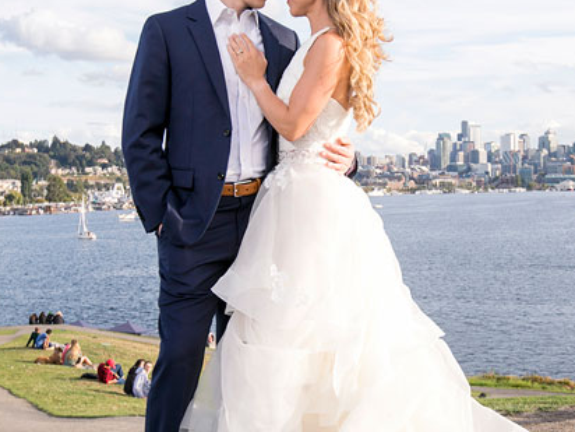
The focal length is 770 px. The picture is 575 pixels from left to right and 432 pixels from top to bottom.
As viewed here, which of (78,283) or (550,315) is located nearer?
(550,315)

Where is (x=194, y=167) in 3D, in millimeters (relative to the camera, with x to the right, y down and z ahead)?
(-443, -234, 3767)

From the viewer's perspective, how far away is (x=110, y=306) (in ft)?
179

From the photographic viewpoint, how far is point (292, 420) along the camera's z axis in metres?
3.48

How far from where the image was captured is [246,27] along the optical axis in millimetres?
3976

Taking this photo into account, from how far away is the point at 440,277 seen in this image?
6227cm

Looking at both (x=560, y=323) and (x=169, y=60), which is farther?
(x=560, y=323)

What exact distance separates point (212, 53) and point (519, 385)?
69.8 feet

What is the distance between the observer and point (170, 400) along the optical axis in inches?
147

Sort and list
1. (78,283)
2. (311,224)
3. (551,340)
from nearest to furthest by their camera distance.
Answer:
(311,224) → (551,340) → (78,283)

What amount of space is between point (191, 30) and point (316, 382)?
5.86 feet

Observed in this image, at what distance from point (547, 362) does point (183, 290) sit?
31.8m

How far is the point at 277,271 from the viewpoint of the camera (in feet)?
11.8

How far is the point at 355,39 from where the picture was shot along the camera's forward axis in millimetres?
3558

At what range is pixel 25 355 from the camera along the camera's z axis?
2426 cm

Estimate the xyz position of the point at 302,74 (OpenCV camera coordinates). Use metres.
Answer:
(0.07, -0.65, 3.62)

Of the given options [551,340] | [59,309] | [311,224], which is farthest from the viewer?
[59,309]

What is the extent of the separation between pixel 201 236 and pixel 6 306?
60214mm

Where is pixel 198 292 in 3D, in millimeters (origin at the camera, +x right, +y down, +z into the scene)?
(-425, 371, 3770)

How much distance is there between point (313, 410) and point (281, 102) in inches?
56.2

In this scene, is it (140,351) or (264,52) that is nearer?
(264,52)

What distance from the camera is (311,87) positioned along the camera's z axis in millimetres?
3552

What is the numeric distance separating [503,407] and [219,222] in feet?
34.7
